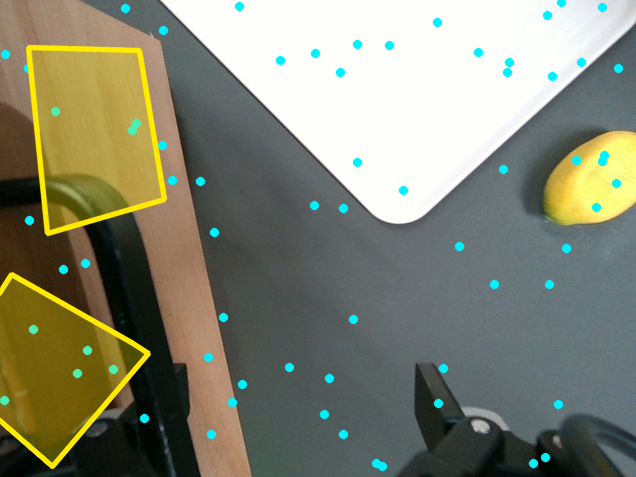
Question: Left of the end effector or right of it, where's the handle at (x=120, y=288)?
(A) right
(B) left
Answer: B

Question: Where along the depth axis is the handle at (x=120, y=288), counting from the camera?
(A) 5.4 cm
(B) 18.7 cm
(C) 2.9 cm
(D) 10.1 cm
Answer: D

